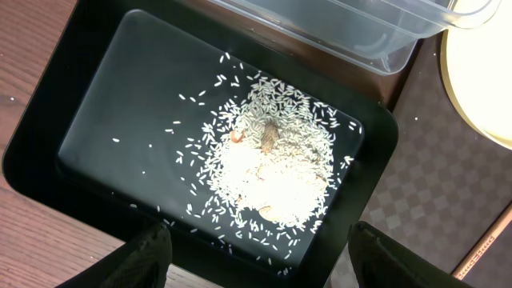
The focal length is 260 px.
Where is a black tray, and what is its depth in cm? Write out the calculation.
Position in the image: (100, 209)
Opposite edges: (167, 217), (252, 41)
Size in pixels = sqrt((252 - 167)^2 + (217 - 41)^2) = 195 px
Actual size ≈ 17.3 cm
Distance from the camera = focal length * actual size / size in pixels = 260 * 17.3 / 195 = 23.1 cm
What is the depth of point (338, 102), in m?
0.231
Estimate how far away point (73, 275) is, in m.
0.242
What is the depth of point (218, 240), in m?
0.243
